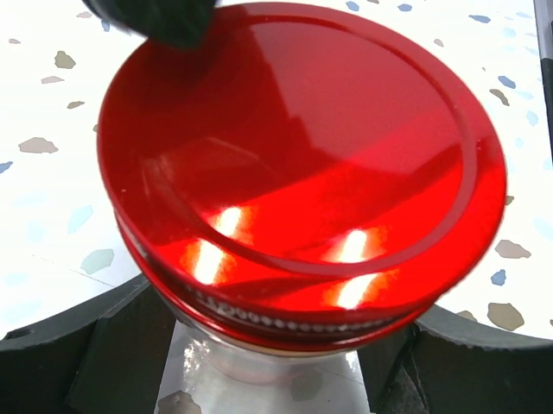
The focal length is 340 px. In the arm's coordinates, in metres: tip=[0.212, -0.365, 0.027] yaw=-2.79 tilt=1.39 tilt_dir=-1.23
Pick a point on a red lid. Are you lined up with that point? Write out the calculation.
Red lid: pixel (304, 172)
Going straight down, the gripper lands at: (263, 265)
Gap right in the picture ≈ 0.004 m
Gap up in the picture ≈ -0.022 m (measured in the arm's xy plane; from this camera angle, the point appears above the landing spot)
Picture right, in the arm's axes = (cos(yaw), sin(yaw)) = (cos(-2.79), sin(-2.79)) = (-0.939, -0.344)
Picture up, in the arm's axes = (-sin(yaw), cos(yaw)) = (0.344, -0.939)
Move = gap right · picture right + gap up · picture up = 0.004 · (-0.939, -0.344) + (-0.022) · (0.344, -0.939) = (-0.011, 0.019) m
Target = tip + move = (0.212, -0.365) + (-0.011, 0.019) = (0.201, -0.346) m
Distance to move = √((-0.011)² + 0.019²) = 0.022 m
Lined up (within 0.02 m)? 0.022 ≥ 0.02, so no
